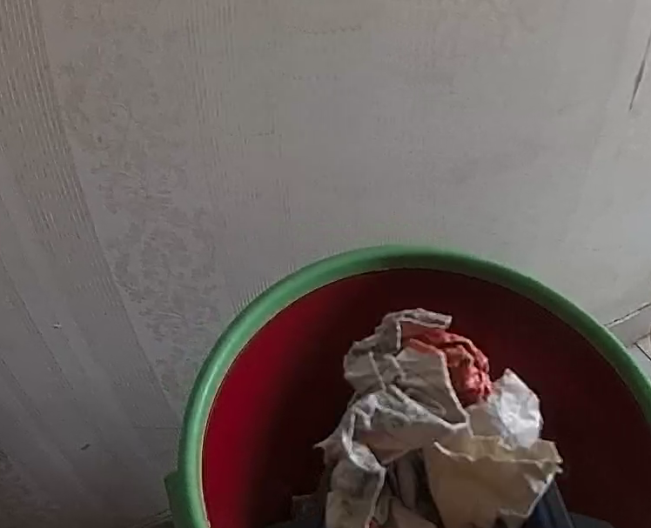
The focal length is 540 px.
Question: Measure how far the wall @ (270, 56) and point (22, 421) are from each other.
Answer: About 36.6 centimeters.

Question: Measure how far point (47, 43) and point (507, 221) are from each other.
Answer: About 44.7 centimeters.

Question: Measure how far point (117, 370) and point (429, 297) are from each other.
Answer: About 28.0 centimeters.

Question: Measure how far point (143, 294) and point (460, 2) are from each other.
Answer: About 32.1 centimeters.

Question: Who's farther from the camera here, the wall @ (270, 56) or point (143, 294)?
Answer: Point (143, 294).

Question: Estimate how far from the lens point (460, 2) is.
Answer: About 35.4 centimeters.

